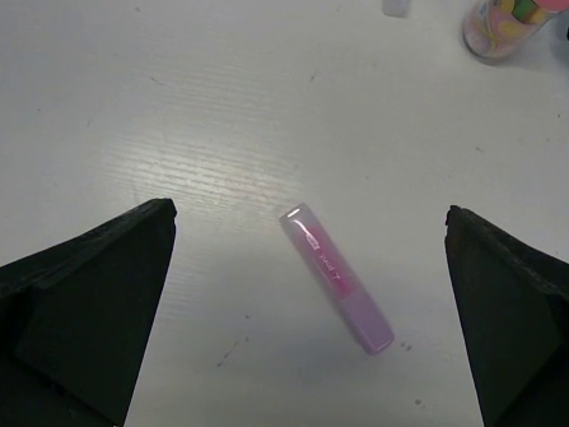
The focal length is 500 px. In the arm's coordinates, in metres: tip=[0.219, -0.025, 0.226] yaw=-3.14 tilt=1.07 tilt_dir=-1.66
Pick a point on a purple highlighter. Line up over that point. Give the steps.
Purple highlighter: pixel (368, 325)
Where the gripper would land: (271, 234)
Offset right in the image ≈ 0.070 m
Offset up in the image ≈ -0.063 m
Image right, in the arm's axes = (cos(yaw), sin(yaw)) = (cos(-3.14), sin(-3.14)) = (-1.000, -0.002)
Image up, in the arm's axes = (-sin(yaw), cos(yaw)) = (0.002, -1.000)
Move = offset right × image right + offset up × image up = 0.070 × (-1.000, -0.002) + (-0.063) × (0.002, -1.000) = (-0.070, 0.063) m
Goal = tip + move = (0.219, -0.025) + (-0.070, 0.063) = (0.149, 0.038) m
Length of the move = √((-0.070)² + 0.063²) = 0.094 m
Lined up already (within 0.02 m)? 0.094 ≥ 0.02, so no
